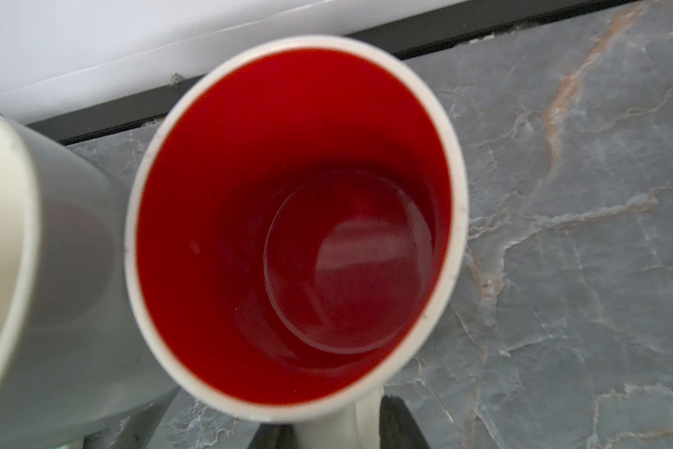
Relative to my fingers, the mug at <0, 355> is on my left.
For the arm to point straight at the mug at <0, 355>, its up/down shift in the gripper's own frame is 4 cm up.
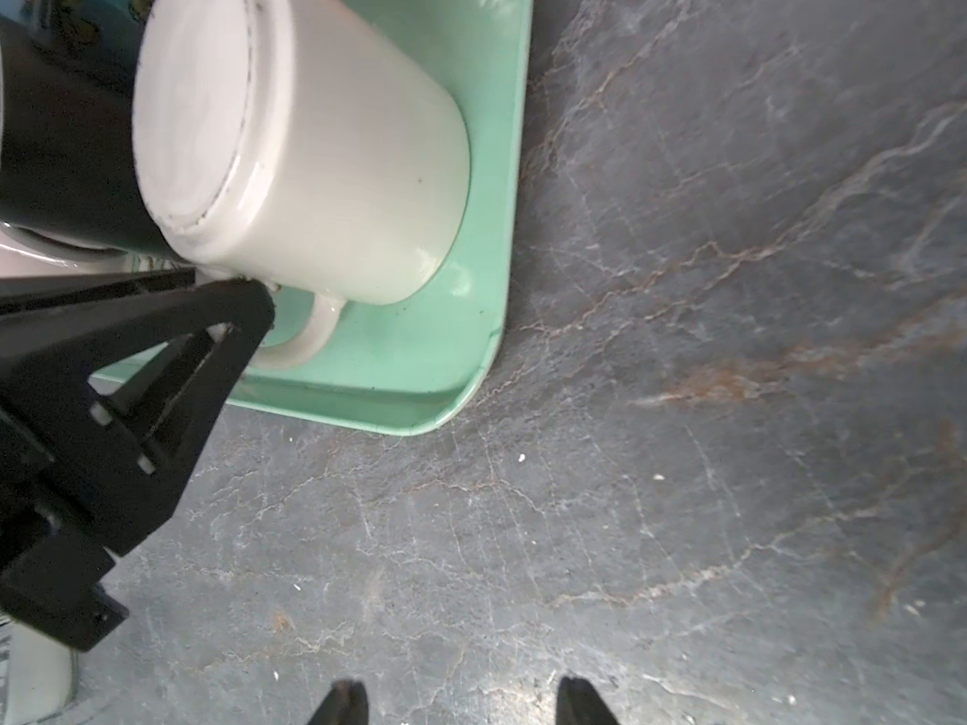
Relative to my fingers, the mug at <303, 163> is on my left.
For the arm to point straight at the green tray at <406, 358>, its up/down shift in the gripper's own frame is 2 cm up.
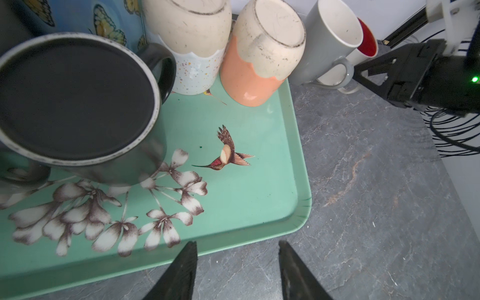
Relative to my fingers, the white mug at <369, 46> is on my right.
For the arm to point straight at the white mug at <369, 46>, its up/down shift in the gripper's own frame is 11 cm up.
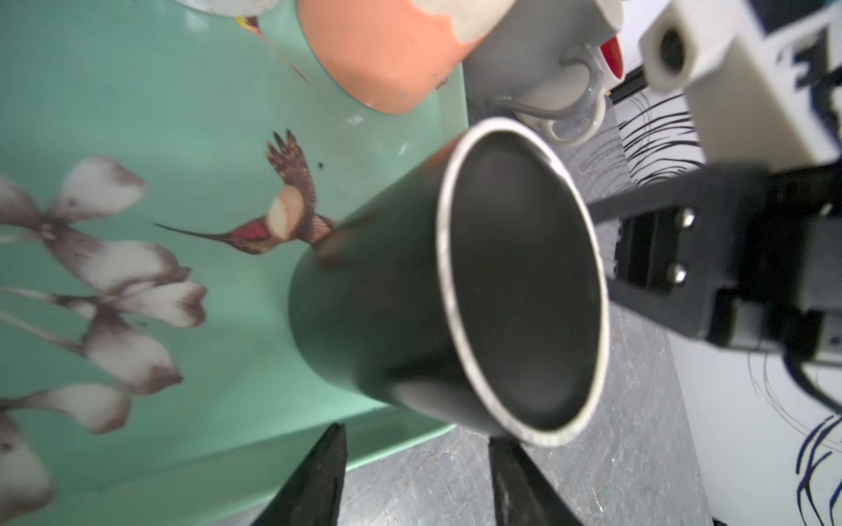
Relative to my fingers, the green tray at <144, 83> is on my left.
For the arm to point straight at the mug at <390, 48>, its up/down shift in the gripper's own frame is 11 cm up.
